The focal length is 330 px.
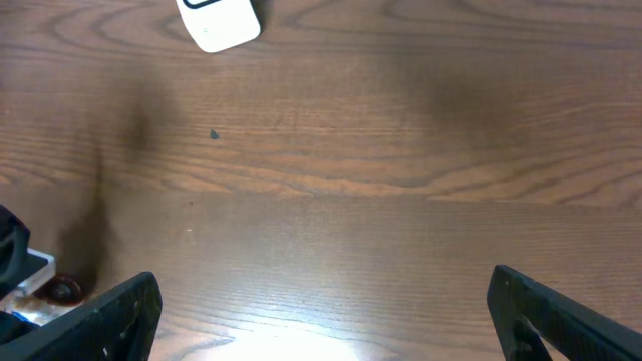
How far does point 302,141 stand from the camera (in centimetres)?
42.3

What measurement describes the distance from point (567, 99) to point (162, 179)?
1.714 ft

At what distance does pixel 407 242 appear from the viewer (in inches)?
15.12

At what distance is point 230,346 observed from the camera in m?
0.391

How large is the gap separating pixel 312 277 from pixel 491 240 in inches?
8.34

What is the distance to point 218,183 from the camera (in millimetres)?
429

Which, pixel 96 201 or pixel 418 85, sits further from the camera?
pixel 96 201

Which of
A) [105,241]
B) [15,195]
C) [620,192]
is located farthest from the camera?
[15,195]

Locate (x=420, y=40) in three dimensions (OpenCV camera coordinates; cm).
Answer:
(13.5, -18.1, 42.4)

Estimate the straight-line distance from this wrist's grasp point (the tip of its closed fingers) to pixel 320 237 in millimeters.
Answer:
306

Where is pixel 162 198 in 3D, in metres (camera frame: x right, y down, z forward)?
(-0.209, 0.025, 0.436)

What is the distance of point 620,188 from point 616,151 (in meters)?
0.042

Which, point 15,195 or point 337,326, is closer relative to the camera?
point 337,326

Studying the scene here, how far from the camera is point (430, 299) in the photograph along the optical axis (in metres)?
0.370

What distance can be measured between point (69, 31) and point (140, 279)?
599mm

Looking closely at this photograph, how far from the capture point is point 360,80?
1.398 feet

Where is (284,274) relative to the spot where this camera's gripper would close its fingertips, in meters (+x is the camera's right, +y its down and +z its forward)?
(-0.041, 0.081, 0.302)

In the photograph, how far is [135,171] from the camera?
0.448 metres

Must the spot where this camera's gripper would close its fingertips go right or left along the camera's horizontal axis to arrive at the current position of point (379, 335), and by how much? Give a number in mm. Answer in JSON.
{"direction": "right", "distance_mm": 71}

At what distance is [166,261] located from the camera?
16.55 inches

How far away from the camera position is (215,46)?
44.7cm

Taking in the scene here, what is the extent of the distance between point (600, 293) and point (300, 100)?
40.8cm

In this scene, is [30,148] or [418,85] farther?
[30,148]

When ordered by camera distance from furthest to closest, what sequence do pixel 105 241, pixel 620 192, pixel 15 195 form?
pixel 15 195, pixel 105 241, pixel 620 192

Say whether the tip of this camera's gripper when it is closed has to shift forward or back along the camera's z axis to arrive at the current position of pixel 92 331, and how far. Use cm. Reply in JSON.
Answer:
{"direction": "back", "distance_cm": 2.8}

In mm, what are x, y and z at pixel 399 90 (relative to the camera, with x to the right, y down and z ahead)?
(105, -113, 417)

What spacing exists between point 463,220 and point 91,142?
0.514 m
